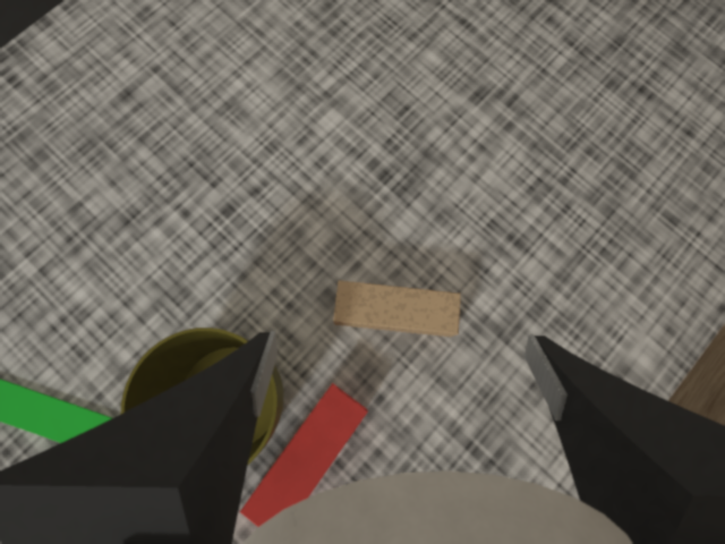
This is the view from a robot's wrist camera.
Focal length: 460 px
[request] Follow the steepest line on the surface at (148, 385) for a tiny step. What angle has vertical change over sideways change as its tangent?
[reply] 87°.
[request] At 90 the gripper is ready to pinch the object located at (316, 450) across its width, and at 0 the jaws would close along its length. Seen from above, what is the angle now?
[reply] 55°.
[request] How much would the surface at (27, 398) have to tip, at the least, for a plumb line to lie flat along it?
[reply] 90°.
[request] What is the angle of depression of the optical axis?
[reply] 78°.
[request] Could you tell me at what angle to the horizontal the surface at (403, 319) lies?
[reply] 0°.
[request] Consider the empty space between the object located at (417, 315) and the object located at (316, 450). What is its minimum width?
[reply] 38 mm.
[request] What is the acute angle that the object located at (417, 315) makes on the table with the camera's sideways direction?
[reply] 6°.
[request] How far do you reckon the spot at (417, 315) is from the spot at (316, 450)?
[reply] 103 mm.
